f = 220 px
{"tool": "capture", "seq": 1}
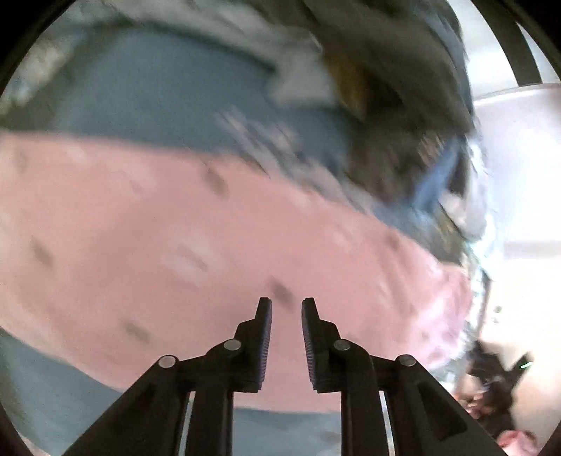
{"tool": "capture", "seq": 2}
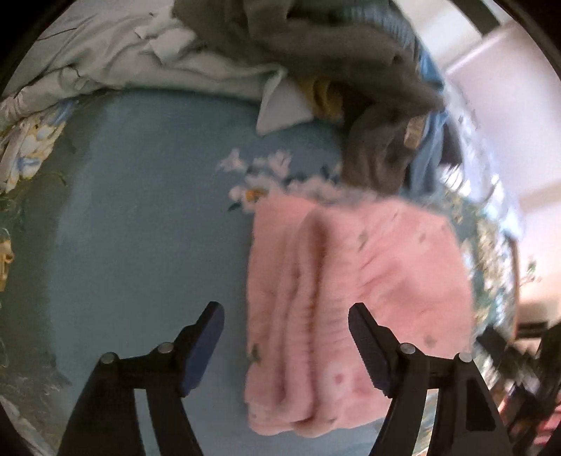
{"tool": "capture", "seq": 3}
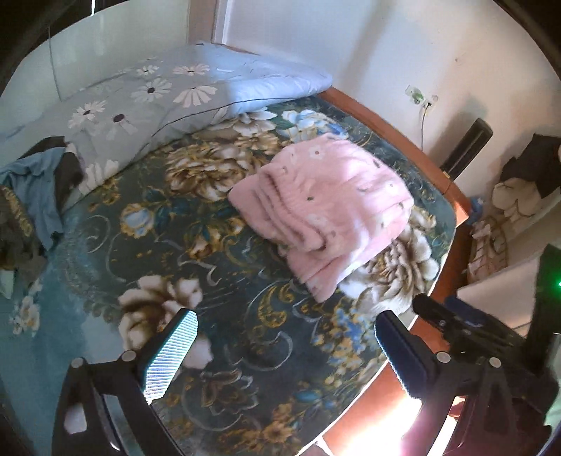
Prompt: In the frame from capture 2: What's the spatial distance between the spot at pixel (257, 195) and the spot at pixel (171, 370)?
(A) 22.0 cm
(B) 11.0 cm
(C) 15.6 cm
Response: A

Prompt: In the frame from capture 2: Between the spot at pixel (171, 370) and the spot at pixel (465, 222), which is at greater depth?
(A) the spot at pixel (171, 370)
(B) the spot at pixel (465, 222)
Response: B

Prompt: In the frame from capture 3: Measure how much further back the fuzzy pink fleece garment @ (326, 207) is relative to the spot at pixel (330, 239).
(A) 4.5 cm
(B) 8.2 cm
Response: A

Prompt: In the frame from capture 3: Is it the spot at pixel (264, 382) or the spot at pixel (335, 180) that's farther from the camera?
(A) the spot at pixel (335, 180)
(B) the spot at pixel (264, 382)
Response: A

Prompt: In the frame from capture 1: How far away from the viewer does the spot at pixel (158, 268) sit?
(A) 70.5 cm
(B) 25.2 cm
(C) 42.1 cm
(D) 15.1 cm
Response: D

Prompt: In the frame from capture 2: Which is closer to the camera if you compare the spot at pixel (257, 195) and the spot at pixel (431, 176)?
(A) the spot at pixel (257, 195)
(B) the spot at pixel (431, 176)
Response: A

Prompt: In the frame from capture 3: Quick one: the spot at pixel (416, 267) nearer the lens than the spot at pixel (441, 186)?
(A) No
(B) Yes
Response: B

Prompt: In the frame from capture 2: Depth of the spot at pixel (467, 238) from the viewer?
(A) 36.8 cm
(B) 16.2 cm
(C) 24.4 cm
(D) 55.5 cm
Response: A

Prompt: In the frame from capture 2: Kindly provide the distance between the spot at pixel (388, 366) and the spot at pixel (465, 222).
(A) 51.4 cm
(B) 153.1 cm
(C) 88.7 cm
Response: A

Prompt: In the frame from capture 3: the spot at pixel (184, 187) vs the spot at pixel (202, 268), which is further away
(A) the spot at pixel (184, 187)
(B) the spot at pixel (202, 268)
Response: A

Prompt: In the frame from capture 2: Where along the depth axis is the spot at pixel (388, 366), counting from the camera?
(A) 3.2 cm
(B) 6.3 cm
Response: B

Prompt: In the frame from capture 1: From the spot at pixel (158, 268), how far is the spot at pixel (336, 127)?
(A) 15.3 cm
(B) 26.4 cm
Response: B

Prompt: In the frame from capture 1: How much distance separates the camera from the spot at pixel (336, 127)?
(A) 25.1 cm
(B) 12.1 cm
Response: A

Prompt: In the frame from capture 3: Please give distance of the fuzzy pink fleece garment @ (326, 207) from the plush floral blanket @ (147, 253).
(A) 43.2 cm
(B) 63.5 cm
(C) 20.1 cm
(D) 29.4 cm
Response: D

